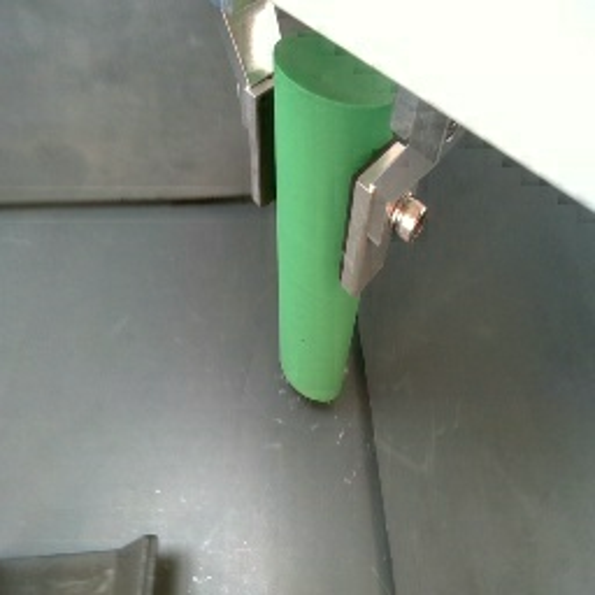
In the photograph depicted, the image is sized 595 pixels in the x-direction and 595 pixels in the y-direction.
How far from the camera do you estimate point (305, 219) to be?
0.16m

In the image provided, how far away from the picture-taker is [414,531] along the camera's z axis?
0.610ft

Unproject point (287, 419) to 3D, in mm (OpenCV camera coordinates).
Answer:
(-2, 58, 236)

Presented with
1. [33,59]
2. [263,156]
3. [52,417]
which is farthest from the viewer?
[33,59]

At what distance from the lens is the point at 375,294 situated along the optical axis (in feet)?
0.82

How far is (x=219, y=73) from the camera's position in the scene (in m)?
0.29

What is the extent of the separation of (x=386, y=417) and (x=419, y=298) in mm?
58

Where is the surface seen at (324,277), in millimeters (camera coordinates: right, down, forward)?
(16, -8, 177)

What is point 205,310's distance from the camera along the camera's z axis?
0.27 meters

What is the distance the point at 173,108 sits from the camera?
29.9cm

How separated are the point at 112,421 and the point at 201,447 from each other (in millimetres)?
61

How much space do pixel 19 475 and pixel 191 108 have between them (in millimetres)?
231

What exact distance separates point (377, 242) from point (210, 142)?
21.2cm

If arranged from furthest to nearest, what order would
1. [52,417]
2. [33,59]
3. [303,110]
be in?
[33,59] > [52,417] > [303,110]

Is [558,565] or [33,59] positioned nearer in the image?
[558,565]

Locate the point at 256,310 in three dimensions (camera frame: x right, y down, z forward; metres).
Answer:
(-0.025, 0.006, 0.272)

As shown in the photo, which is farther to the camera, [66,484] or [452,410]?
[66,484]

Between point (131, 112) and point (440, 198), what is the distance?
0.25 meters

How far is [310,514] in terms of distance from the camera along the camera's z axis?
8.32 inches

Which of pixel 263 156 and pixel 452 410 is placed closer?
pixel 263 156

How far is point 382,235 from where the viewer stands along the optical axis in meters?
0.13

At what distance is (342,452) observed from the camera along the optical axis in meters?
0.23

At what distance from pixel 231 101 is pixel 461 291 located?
0.21 meters
